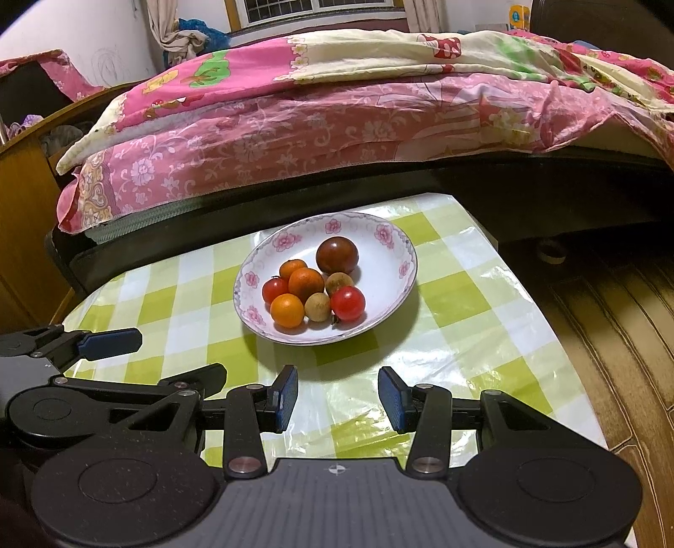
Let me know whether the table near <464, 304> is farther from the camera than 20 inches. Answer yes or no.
no
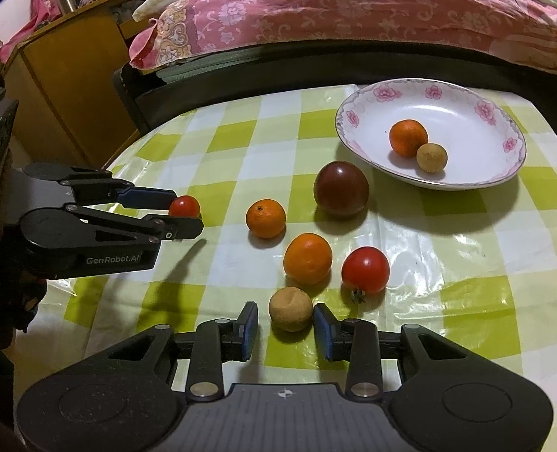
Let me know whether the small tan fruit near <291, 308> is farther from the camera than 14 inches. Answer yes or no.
no
